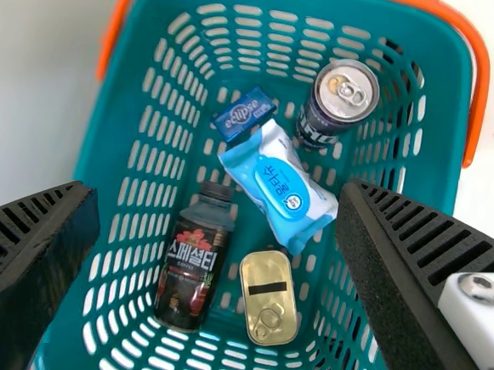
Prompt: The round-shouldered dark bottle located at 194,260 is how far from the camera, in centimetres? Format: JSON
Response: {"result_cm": 35.5}

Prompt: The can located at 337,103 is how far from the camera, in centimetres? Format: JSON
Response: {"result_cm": 28.1}

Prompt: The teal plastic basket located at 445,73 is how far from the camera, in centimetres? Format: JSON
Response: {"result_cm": 24.9}

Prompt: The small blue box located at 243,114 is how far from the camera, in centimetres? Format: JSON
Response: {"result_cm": 41.3}

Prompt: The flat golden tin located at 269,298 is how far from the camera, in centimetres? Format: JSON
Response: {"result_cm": 36.5}

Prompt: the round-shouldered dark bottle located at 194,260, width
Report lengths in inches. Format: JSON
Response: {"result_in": 2.4}

